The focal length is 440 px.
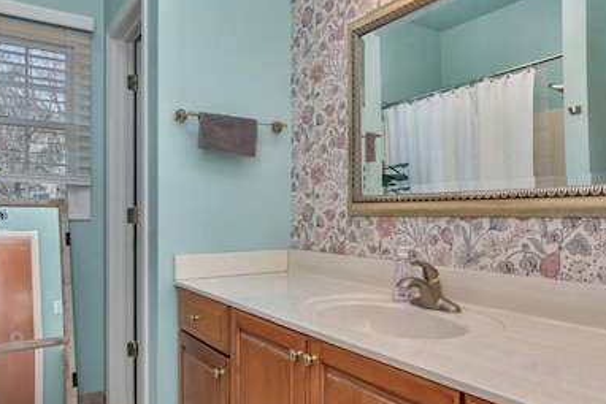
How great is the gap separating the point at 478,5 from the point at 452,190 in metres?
0.57

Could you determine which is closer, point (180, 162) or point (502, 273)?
point (502, 273)

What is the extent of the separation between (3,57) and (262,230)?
1.66 metres

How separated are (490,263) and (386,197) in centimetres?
47

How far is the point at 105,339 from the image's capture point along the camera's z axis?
241 centimetres

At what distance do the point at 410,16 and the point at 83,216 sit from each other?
197 cm

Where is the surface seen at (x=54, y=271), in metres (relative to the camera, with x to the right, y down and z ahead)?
(-1.33, 0.38, 2.27)

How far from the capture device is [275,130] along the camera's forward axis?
2.05 metres

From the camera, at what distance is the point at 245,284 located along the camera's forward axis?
167 cm

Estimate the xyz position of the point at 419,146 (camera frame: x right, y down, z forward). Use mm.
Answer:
(405, -191, 1559)

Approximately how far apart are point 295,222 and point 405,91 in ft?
2.61

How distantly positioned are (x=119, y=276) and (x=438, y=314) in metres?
1.82

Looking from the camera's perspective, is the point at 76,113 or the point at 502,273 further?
the point at 76,113

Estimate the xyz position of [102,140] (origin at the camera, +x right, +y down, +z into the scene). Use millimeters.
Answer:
(-1165, -353, 2505)

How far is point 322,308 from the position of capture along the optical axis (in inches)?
53.2

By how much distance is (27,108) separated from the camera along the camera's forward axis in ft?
7.56

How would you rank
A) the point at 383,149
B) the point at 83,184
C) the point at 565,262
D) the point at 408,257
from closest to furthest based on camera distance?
the point at 565,262
the point at 408,257
the point at 383,149
the point at 83,184

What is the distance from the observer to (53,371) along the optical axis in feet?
7.22

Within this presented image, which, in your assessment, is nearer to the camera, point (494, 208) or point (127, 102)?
point (494, 208)

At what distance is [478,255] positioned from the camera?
4.35 ft

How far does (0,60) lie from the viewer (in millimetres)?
2258

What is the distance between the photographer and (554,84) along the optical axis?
47.0 inches

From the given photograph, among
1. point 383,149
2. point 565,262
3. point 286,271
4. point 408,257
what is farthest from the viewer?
point 286,271
